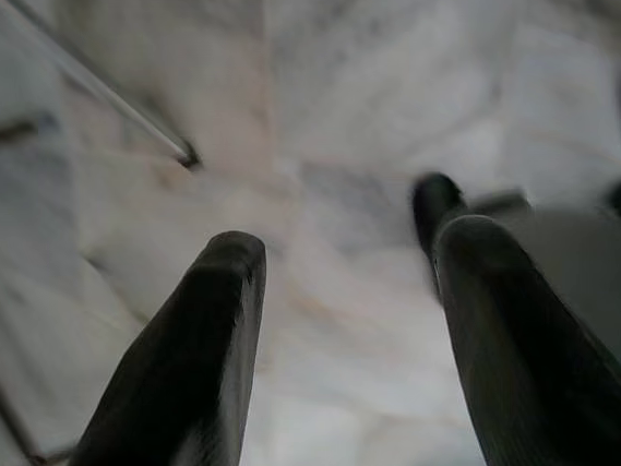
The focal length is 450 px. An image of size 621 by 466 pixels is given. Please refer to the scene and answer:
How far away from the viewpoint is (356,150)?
0.607m

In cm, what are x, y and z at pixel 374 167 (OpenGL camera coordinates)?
(8.8, 9.0, -60.8)

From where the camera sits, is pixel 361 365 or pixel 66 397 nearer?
pixel 361 365

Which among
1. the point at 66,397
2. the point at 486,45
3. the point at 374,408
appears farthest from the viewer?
the point at 66,397

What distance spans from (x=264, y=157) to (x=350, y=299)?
23.6 centimetres

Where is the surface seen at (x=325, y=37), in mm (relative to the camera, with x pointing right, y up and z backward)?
(20, 261, -588)

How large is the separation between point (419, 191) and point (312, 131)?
168 millimetres

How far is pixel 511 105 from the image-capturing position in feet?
1.869

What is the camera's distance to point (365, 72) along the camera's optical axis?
1.932 ft

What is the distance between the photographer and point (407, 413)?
65.9cm

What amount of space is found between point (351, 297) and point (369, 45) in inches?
13.64

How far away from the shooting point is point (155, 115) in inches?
25.34

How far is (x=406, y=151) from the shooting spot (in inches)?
23.56

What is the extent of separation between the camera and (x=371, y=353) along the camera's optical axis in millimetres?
650

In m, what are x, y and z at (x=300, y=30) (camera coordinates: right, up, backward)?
(-0.013, 0.273, -0.591)

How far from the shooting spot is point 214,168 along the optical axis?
64.1 centimetres

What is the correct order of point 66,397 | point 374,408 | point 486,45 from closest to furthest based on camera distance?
point 486,45 → point 374,408 → point 66,397

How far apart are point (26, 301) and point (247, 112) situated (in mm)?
598

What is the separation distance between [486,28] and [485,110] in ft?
0.338

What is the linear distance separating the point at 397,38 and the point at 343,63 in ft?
0.255

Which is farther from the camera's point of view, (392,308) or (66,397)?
(66,397)

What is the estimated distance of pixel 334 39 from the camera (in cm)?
58.7
